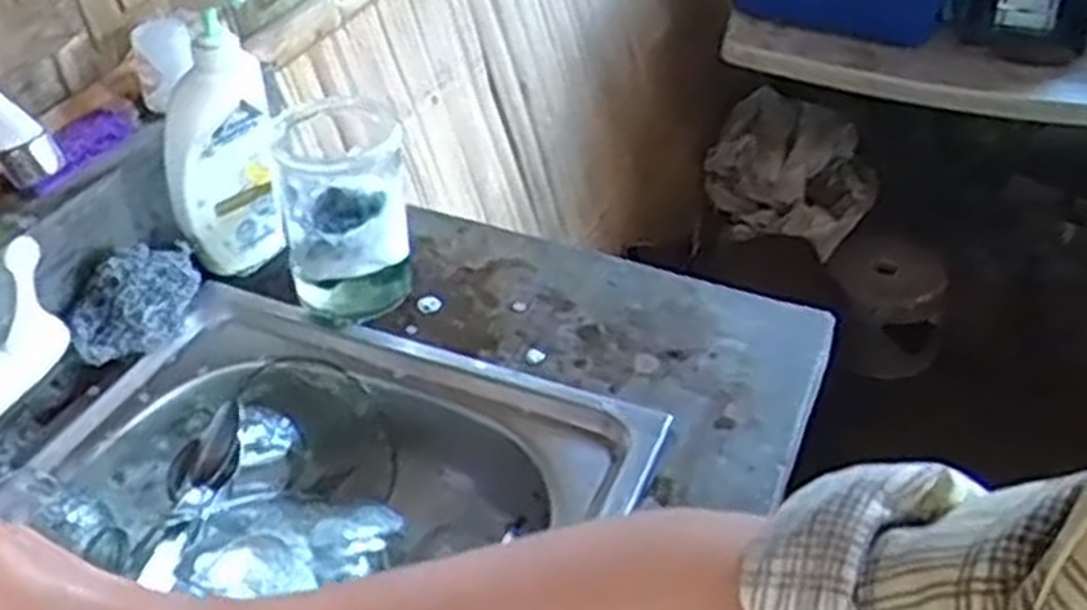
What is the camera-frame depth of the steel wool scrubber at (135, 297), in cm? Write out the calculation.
Opposite edges: (73, 304), (191, 304)
True size parallel to the image plane ≈ 9.0 cm
Size in the image = 191 - 73 = 118 px
Focal length ≈ 1050 px
Distance = focal length * true size / size in the image = 1050 * 9.0 / 118 = 80.1 cm
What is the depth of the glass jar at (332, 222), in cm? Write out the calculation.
Opposite edges: (333, 97), (349, 320)
True size parallel to the image plane ≈ 17.8 cm
Size in the image = sqrt((349 - 333)^2 + (320 - 97)^2) = 224 px
Distance = focal length * true size / size in the image = 1050 * 17.8 / 224 = 83.4 cm
